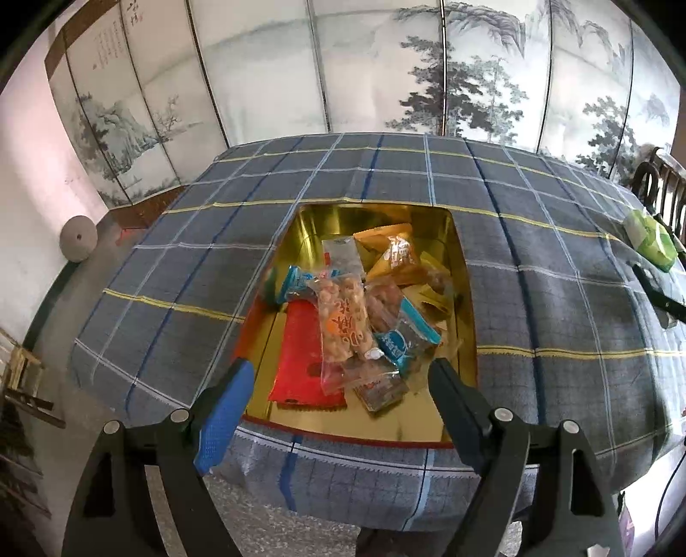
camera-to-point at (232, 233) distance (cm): 36.8
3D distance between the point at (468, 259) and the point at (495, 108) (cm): 98.4
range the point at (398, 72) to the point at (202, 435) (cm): 114.3
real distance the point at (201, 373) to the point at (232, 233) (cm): 22.1
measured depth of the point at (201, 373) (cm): 23.0
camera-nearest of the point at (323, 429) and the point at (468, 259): point at (323, 429)
